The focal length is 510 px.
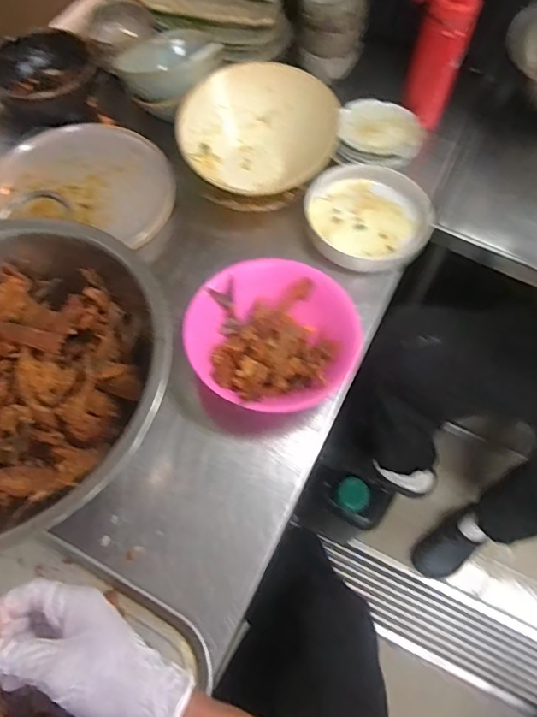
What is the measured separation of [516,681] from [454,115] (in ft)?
4.169

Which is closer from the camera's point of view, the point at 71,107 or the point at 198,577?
the point at 198,577

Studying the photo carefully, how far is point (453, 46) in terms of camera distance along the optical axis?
0.785m

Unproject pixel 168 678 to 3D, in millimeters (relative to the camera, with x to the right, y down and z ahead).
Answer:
(-71, 227, 365)

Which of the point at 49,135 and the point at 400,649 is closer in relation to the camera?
the point at 49,135

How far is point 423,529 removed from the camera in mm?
1349

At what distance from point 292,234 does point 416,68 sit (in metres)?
0.347

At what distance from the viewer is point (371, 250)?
78.9cm

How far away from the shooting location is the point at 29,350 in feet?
1.836

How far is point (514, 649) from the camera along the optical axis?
1.262 meters

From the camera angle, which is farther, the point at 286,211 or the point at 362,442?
the point at 362,442

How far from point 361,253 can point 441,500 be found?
0.840 meters

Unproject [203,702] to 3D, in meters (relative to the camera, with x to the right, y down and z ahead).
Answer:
(-0.048, 0.253, 0.379)

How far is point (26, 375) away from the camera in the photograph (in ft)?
1.755

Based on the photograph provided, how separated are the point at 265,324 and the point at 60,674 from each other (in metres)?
0.450

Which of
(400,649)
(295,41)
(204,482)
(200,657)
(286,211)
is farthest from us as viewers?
(400,649)

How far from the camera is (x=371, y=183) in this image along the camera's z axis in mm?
819

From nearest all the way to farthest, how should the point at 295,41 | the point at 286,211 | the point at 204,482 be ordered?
the point at 204,482 < the point at 286,211 < the point at 295,41

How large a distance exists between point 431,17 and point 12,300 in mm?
723

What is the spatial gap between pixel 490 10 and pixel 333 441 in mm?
818

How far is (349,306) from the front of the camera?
26.54 inches

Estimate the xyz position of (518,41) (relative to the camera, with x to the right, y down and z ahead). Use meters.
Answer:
(0.436, -0.552, 0.896)

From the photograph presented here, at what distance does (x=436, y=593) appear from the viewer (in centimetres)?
134.8
